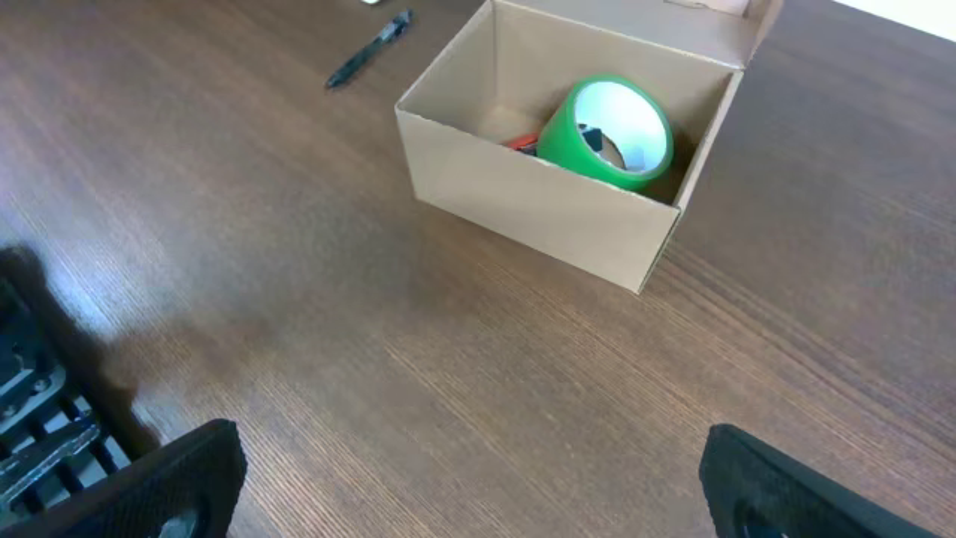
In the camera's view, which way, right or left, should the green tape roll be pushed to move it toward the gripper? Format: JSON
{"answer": "left"}
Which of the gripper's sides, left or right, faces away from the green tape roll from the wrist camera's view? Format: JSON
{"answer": "left"}
